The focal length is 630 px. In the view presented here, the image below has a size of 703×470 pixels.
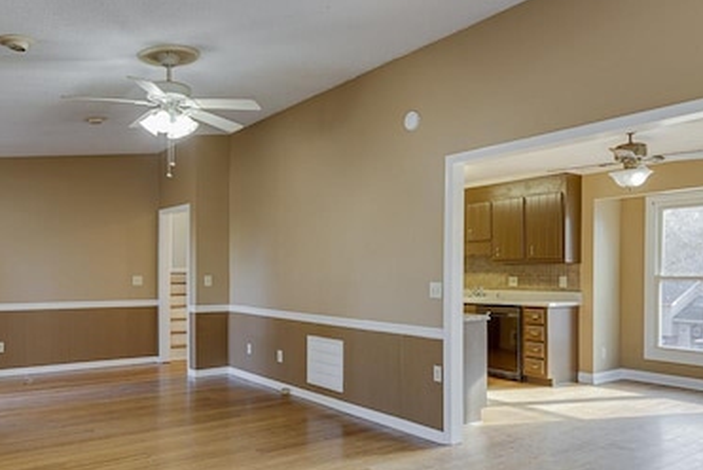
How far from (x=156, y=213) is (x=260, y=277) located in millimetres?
2200

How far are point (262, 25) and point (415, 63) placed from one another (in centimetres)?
135

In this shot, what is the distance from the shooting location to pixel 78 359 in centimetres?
764

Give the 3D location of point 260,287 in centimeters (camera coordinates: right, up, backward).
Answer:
(-100, -58, -686)

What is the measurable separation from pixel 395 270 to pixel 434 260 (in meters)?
0.47

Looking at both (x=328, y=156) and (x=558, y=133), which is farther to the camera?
(x=328, y=156)

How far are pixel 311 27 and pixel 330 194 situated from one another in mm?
1882

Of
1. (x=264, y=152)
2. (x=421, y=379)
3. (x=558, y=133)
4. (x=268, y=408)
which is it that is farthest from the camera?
(x=264, y=152)

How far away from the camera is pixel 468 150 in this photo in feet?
14.5

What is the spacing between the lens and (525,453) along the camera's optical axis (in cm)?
428

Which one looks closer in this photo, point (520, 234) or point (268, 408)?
point (268, 408)

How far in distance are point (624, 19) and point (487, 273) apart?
5437mm

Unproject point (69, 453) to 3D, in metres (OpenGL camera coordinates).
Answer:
(-1.96, -1.52, -4.20)

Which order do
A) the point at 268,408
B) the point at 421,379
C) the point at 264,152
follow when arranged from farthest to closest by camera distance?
1. the point at 264,152
2. the point at 268,408
3. the point at 421,379

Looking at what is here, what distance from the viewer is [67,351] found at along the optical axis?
298 inches

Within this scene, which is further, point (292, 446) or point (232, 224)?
point (232, 224)

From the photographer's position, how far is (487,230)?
8.24 metres

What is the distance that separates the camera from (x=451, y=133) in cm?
457

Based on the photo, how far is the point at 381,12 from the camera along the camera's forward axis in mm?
4011

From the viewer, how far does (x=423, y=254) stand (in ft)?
15.6

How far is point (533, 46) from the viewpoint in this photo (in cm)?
403

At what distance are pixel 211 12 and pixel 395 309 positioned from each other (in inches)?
101

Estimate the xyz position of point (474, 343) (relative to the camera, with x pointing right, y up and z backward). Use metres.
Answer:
(1.01, -0.90, -5.16)
